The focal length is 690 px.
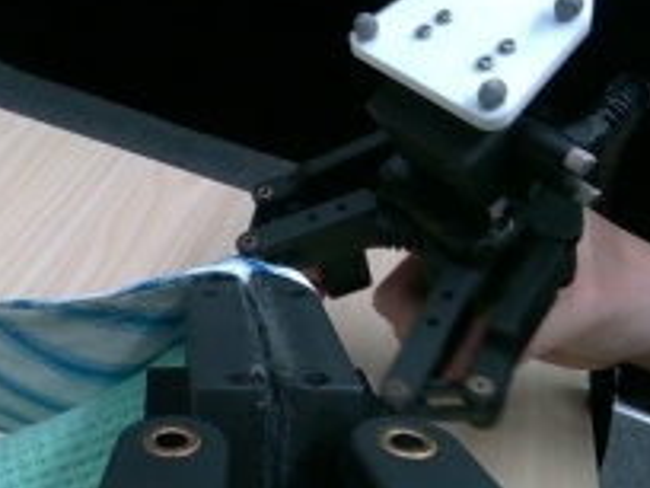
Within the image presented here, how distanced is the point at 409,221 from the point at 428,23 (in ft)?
0.213

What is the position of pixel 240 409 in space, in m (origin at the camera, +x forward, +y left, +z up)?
(0.078, 0.010, -0.019)

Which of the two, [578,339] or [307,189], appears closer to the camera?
[307,189]

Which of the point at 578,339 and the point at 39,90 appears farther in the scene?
the point at 39,90

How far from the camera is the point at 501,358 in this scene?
0.209 m

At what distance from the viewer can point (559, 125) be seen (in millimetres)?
223

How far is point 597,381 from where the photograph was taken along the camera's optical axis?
0.386 meters

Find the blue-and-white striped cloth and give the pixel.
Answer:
[20,342]

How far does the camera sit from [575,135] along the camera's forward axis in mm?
226

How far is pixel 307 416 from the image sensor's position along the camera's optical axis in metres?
0.079

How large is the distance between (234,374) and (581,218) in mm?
171

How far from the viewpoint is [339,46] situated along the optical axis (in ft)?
4.374

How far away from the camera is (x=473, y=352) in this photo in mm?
216

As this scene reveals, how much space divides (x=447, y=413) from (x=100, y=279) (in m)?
0.203

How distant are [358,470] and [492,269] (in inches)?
6.57

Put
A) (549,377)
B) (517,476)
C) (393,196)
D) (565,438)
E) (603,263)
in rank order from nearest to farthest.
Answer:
(393,196) < (603,263) < (517,476) < (565,438) < (549,377)

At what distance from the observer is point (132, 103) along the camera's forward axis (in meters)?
1.478

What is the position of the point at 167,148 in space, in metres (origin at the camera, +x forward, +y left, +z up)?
(1.507, 0.349, 0.212)
